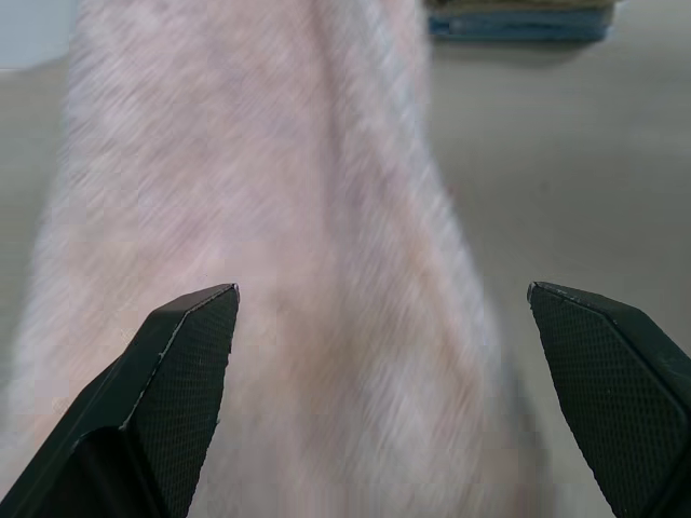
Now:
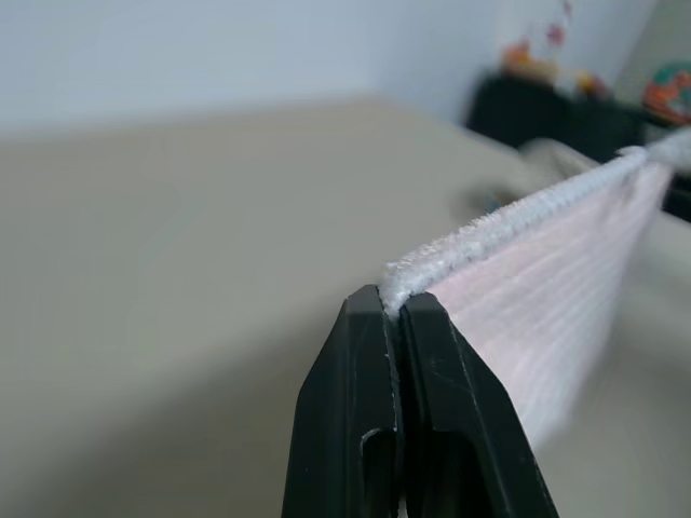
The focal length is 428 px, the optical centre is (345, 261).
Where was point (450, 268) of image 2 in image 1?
moved
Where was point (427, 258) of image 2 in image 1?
moved
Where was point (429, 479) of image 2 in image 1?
on the gripper
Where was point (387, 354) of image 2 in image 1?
on the gripper
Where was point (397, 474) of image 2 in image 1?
on the gripper
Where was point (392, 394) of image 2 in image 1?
on the gripper
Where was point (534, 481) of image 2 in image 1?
on the gripper
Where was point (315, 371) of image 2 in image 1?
on the gripper
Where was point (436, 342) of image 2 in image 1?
on the gripper
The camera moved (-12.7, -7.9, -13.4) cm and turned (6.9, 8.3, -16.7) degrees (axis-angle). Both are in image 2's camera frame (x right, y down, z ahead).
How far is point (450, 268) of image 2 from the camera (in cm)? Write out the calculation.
Same point in image 1: it moved, so can't triangulate
Depth ~ 9.9 cm
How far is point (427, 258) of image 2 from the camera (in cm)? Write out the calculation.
Same point in image 1: it moved, so can't triangulate
Depth ~ 9.7 cm
